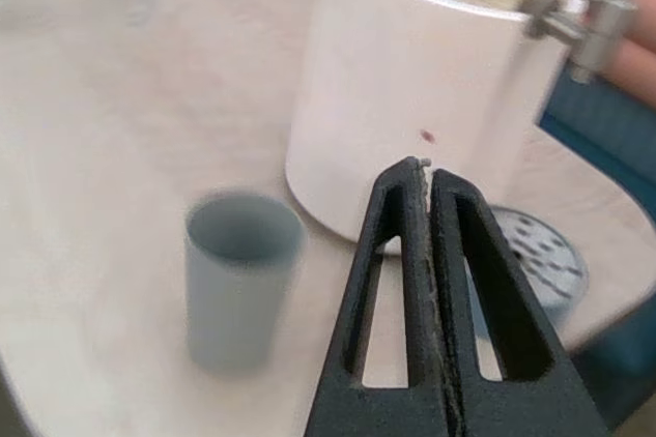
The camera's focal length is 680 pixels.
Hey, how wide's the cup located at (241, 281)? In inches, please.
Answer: That'd be about 2.7in.
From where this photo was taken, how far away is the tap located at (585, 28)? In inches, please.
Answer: The tap located at (585, 28) sits about 18.8in away.
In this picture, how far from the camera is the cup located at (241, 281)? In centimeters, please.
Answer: 41.3cm or so.
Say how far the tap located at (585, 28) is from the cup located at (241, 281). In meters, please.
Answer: I get 0.296m.
